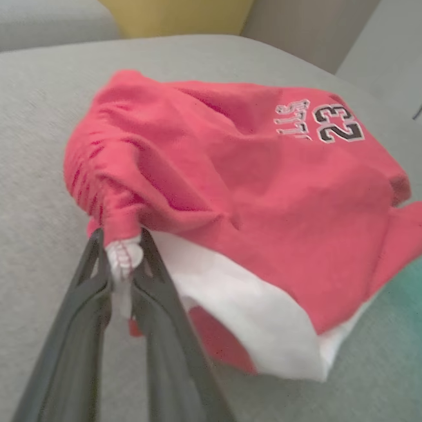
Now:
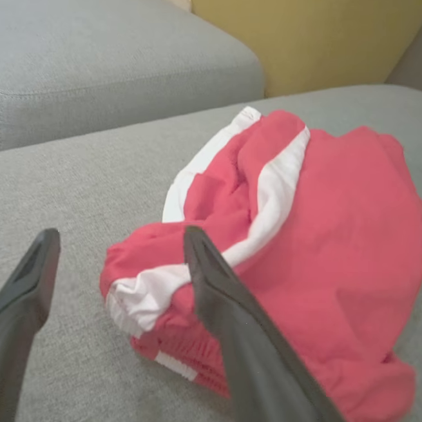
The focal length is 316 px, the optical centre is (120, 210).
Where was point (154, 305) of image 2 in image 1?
moved
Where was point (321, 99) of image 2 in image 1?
[141, 38]
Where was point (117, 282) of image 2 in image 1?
moved
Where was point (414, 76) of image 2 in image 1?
[260, 33]
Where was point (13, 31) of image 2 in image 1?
out of view
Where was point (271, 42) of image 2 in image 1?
out of view
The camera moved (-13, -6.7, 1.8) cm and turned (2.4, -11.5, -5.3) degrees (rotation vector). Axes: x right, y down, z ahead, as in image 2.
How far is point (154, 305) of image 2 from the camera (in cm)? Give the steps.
In image 1: it moved, so can't triangulate
Estimated depth ~ 11.4 cm
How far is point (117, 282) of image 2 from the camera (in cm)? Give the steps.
In image 1: it moved, so can't triangulate
Estimated depth ~ 12.4 cm
